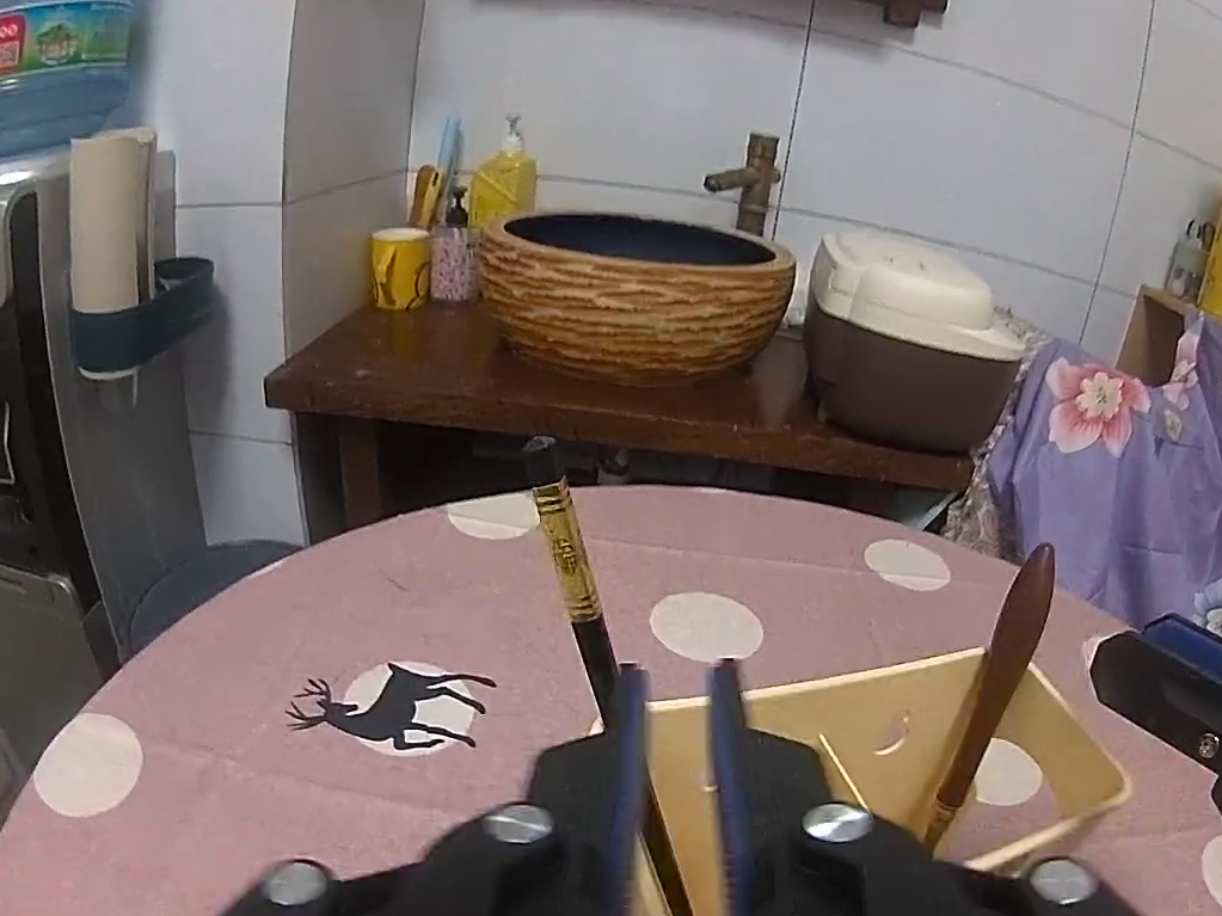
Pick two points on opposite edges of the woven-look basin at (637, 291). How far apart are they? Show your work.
Actual span ≈ 34.8 cm
Edge pixels: (477, 281), (781, 319)
Apparent span = √((781 - 477)² + (319 - 281)²) = 306 px
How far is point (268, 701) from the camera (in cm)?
33.8
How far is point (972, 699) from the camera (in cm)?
22.1
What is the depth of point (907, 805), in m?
0.239
